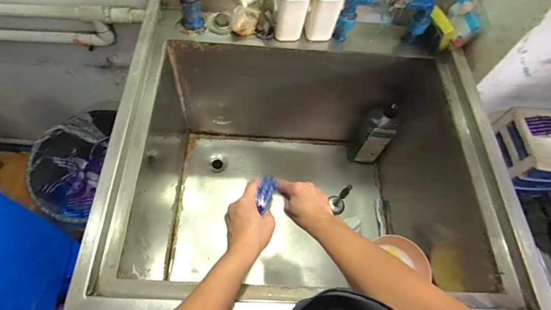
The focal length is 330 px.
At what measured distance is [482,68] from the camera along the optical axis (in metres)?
0.772

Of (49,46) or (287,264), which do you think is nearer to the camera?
(287,264)

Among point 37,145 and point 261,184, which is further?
point 37,145

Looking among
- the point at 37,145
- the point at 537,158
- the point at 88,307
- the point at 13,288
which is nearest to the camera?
the point at 88,307

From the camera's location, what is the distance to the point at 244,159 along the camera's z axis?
107.8cm

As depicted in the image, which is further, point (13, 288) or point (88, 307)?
point (13, 288)

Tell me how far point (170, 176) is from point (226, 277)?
665 millimetres

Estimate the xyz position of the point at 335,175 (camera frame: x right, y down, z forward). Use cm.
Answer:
(19.9, 7.2, 111.5)

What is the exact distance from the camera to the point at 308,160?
1116 millimetres

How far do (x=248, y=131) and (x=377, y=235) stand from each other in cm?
54.1

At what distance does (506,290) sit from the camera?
1.796ft

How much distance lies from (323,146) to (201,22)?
56.0 cm

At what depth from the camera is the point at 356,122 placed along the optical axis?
1.023 m

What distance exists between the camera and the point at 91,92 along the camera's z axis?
119.6 cm

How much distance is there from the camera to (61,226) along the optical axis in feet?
2.782

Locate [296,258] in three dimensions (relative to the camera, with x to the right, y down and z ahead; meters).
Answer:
(0.057, 0.289, 0.907)

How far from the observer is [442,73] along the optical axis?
0.787 metres

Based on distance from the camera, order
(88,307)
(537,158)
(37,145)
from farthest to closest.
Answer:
(37,145) > (537,158) > (88,307)

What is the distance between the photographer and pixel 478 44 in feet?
2.507

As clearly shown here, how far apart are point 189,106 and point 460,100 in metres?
0.686

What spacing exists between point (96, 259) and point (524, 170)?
0.919 meters

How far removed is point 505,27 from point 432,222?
1.786ft

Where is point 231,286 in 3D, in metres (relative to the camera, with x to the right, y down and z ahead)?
(-0.055, 0.163, 0.400)
